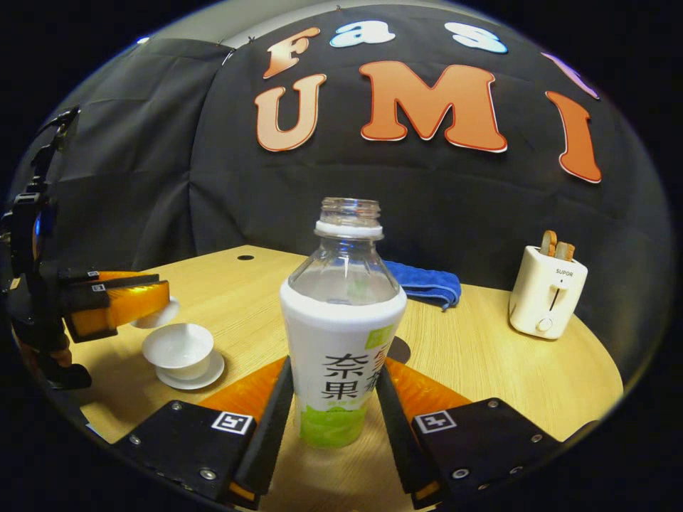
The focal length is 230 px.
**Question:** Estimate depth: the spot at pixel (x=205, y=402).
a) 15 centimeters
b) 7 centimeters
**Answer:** b)

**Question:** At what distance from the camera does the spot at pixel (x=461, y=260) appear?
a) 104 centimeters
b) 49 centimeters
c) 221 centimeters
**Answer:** b)

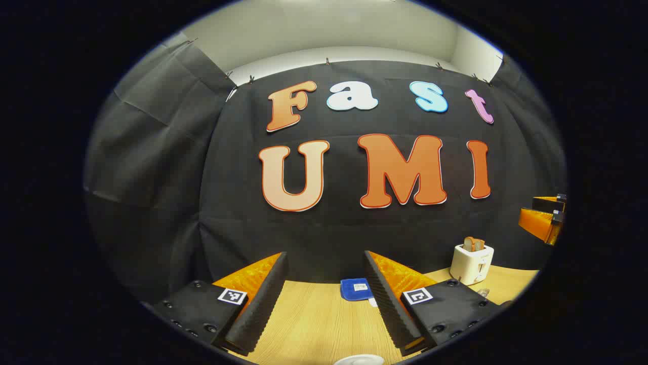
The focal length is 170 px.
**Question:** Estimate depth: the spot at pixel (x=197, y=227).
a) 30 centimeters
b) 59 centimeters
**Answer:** b)

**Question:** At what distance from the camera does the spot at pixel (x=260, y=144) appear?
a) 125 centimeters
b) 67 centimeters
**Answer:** b)

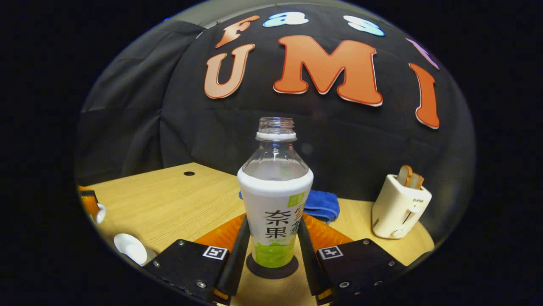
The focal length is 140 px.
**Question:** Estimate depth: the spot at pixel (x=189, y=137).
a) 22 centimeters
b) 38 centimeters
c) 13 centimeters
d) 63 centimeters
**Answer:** d)

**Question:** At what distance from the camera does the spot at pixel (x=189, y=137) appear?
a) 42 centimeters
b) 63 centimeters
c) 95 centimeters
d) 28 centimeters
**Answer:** b)

